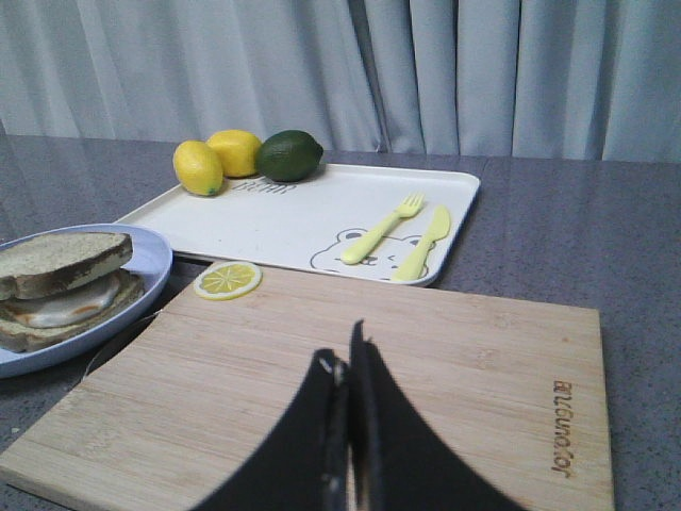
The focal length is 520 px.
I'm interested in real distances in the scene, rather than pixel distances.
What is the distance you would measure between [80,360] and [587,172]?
1.937ft

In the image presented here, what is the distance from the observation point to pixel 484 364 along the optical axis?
34.1cm

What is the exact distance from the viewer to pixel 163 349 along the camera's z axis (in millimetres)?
384

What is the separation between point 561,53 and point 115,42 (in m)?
0.68

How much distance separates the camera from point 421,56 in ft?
2.29

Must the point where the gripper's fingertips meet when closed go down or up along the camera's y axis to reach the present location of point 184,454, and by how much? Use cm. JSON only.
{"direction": "down", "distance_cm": 8.7}

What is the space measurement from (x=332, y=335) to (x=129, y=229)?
27.9 cm

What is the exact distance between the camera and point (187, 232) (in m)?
0.58

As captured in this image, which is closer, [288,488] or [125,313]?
[288,488]

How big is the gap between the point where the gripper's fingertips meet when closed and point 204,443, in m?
0.22

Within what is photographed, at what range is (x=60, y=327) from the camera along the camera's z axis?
41.0 centimetres

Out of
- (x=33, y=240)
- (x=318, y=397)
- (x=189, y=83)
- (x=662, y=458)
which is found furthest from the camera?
(x=189, y=83)

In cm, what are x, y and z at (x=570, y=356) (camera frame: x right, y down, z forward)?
(15.1, 7.3, 34.2)

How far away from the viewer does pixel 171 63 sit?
850mm

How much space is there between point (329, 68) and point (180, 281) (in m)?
0.41

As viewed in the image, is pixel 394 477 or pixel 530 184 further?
pixel 530 184

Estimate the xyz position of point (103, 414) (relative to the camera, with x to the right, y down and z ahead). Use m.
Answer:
(-0.146, 0.107, 0.331)

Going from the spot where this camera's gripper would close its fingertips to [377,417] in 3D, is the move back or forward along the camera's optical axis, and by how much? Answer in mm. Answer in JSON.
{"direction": "back", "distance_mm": 33}

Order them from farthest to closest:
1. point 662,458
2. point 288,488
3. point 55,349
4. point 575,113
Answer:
point 575,113, point 55,349, point 662,458, point 288,488

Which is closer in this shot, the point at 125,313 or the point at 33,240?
the point at 125,313

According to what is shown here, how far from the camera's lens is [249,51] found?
0.78m

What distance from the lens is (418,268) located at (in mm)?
470

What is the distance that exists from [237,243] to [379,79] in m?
0.33

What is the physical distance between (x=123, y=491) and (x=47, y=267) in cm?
20.1

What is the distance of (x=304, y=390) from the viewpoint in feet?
0.30

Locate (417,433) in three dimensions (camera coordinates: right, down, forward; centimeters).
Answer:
(1.2, 2.8, 7.9)

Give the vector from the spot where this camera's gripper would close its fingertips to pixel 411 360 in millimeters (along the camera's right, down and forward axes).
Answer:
(46, 46, 234)
